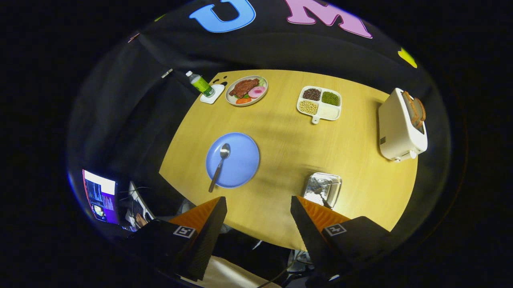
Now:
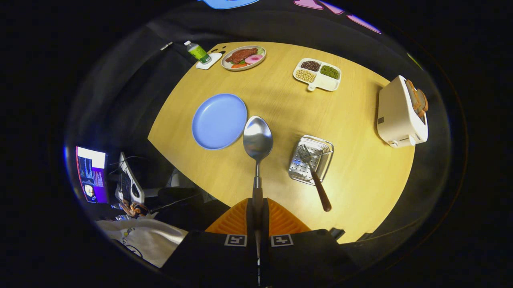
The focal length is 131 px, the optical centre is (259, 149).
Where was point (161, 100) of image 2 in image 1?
[168, 132]
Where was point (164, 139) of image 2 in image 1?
[177, 176]
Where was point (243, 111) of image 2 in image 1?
[254, 149]
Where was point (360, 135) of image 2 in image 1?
[365, 159]
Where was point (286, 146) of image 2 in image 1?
[298, 180]
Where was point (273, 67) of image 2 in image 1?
[276, 100]
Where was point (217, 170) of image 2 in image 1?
[234, 206]
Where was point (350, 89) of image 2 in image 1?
[350, 113]
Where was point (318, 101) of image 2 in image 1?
[322, 133]
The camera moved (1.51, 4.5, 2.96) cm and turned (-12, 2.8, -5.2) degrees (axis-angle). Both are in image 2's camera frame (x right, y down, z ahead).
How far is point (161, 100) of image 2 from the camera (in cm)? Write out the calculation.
Match in image 1: (168, 132)
Lens distortion: too large to triangulate
Depth by eye ≈ 73.9 cm
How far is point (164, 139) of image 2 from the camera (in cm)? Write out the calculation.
Match in image 1: (177, 176)
Lens distortion: too large to triangulate
Depth by eye ≈ 46.1 cm
